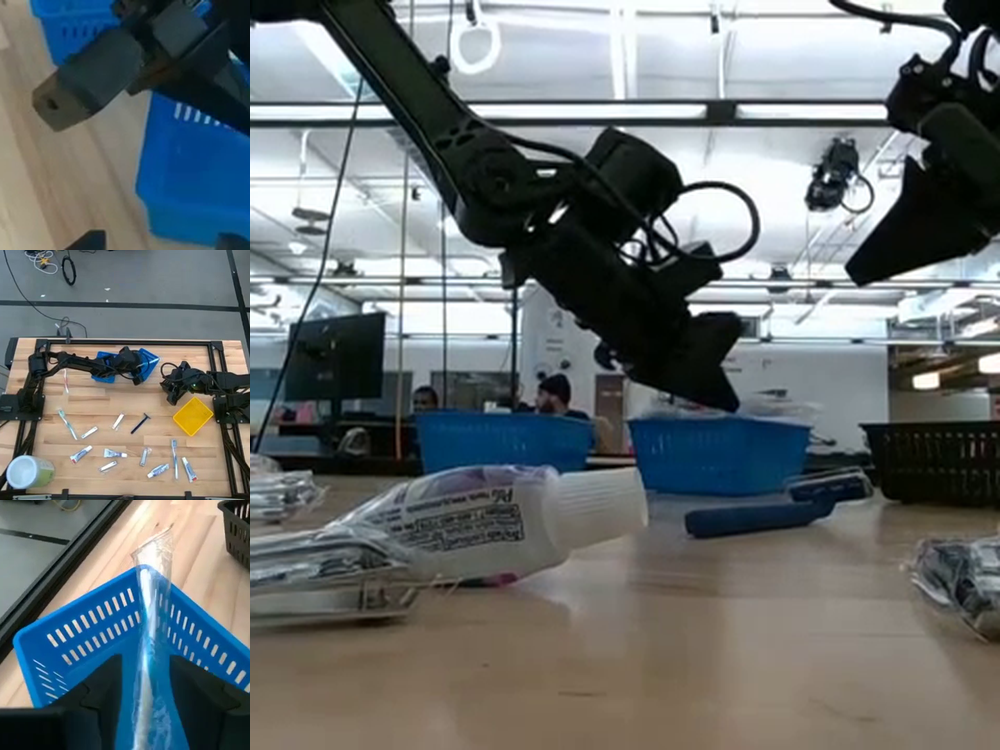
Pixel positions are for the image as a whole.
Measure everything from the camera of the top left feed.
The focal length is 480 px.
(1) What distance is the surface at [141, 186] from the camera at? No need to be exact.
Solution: approx. 10in
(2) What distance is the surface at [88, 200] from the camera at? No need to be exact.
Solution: approx. 11in
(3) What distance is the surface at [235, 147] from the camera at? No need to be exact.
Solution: approx. 13in
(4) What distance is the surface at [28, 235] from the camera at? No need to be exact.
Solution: approx. 11in
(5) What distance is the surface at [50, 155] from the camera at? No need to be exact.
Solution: approx. 12in
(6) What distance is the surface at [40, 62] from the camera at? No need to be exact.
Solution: approx. 14in
